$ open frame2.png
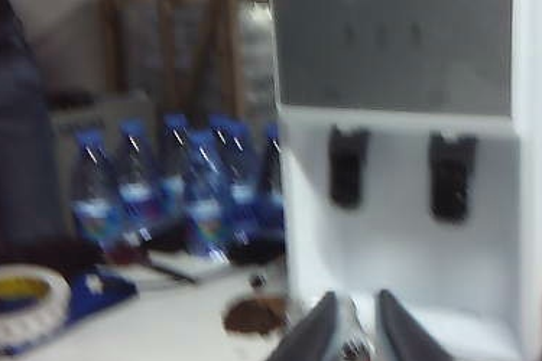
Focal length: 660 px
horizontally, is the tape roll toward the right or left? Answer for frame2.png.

Left.

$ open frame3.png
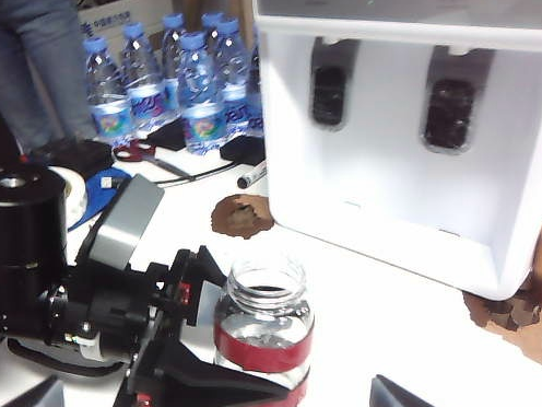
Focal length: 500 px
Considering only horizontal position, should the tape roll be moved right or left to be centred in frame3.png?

Right.

